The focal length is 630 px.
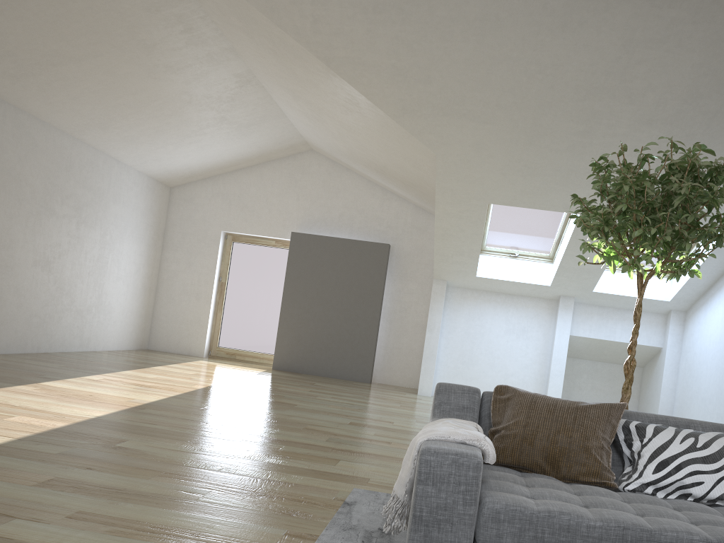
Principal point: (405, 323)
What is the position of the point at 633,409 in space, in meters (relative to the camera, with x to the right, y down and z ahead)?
(3.59, 1.36, 9.90)

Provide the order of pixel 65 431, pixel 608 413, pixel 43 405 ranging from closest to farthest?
1. pixel 608 413
2. pixel 65 431
3. pixel 43 405

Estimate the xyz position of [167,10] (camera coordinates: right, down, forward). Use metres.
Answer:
(-2.24, -2.94, 5.89)

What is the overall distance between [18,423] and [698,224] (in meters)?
4.05

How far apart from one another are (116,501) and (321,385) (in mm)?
5924

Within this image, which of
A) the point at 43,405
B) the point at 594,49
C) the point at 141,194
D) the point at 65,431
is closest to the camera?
the point at 65,431

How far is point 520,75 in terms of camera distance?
5.39 m

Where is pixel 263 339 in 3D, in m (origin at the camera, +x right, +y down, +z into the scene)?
(-2.41, 0.27, 10.66)

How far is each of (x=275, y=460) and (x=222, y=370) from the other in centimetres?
534

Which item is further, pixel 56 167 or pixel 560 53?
pixel 56 167

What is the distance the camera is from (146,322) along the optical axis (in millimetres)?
10451

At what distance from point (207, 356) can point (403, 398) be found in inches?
159

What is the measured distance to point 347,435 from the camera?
504 cm

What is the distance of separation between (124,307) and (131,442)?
6.56m

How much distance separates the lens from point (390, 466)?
13.5ft

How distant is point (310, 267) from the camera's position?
33.1 ft

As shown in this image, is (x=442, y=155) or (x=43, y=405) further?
(x=442, y=155)

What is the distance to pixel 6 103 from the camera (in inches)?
267

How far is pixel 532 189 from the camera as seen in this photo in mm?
6843

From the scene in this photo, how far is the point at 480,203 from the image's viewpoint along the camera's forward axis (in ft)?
23.8

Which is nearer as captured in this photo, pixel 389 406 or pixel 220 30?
pixel 220 30

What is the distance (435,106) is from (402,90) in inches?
13.7

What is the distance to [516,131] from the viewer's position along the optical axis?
605 centimetres
